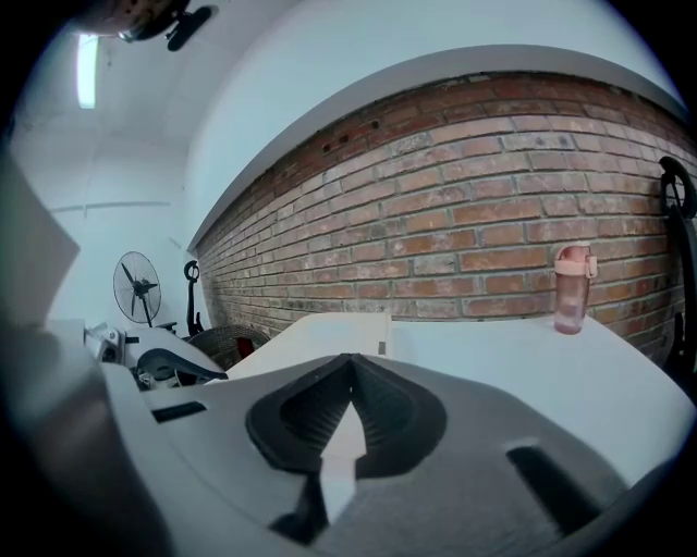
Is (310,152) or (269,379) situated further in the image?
(310,152)

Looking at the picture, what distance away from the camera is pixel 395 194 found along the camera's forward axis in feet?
1.389

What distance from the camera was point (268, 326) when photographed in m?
0.857

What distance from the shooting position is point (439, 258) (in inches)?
15.34

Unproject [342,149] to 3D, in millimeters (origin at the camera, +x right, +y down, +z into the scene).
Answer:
(-28, -423, 481)

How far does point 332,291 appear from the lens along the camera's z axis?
581 millimetres

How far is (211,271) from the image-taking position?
1.346 meters

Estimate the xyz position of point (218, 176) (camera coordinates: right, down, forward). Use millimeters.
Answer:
(-805, -587, 747)

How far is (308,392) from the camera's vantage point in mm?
66

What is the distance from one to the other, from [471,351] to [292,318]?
69.1cm

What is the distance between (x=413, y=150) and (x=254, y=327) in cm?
122.2

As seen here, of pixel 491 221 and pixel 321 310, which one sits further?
pixel 321 310

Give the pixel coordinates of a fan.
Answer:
(136,288)

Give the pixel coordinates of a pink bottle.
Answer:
[572,288]

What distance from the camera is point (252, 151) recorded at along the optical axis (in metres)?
0.529

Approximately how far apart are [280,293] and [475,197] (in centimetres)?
81.9

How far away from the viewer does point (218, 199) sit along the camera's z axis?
0.754 m

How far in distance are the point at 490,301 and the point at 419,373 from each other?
406mm

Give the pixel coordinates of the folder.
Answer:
(310, 341)

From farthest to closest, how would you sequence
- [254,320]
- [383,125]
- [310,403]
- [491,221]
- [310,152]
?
[254,320]
[310,152]
[383,125]
[491,221]
[310,403]
